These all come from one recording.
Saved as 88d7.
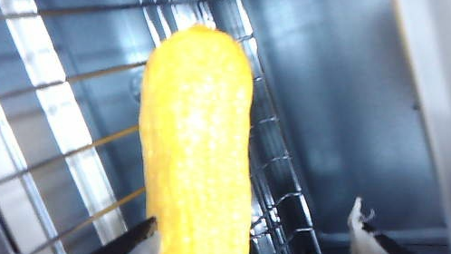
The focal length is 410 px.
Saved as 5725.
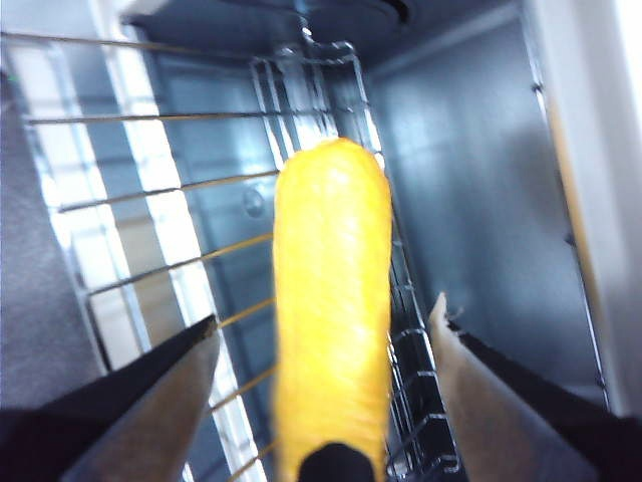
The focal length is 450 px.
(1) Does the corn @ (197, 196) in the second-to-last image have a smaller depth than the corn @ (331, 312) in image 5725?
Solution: No.
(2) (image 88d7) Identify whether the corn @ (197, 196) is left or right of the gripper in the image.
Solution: Left.
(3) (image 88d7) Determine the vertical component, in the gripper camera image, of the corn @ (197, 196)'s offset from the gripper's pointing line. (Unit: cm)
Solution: Up by 0.5 cm.
